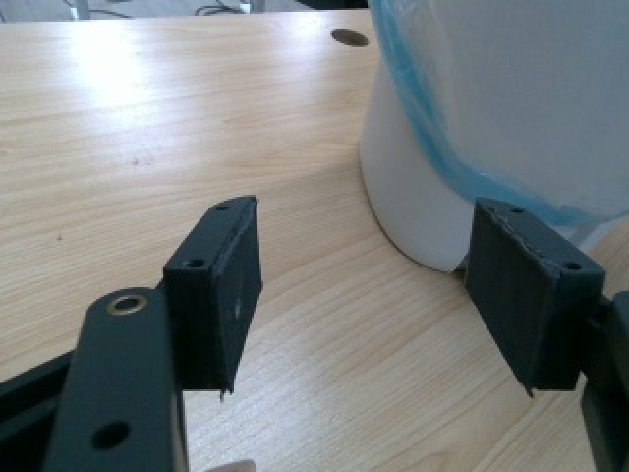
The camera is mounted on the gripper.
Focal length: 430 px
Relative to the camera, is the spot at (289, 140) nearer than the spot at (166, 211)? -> no
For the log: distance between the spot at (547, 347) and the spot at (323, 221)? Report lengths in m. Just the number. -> 0.226
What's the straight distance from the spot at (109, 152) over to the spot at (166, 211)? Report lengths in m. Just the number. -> 0.073
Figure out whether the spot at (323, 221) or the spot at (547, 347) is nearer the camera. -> spot at (547, 347)
